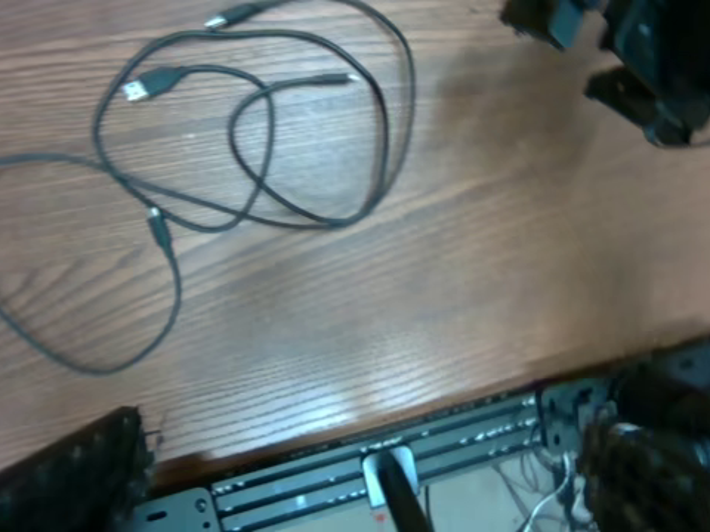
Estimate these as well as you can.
Q1. Camera-to-pixel (374, 259) range? Roughly is fine.
A1. 0.43m

Q2. Estimate the camera's range to pixel (397, 376). Roughly is fine.
A2. 0.44m

Q3. Give the depth of pixel (296, 280) relative to the camera. Roughly is fine.
A3. 0.42m

Q4. Is it more than 0.9m from the camera to pixel (611, 384)? Yes or no?
A4. No

Q5. Tell me how far into the scene pixel (460, 104) sits, measured from the camera. Roughly is fine.
A5. 0.42m

Q6. distance camera pixel (394, 318)
Roughly is fine.
A6. 0.43m

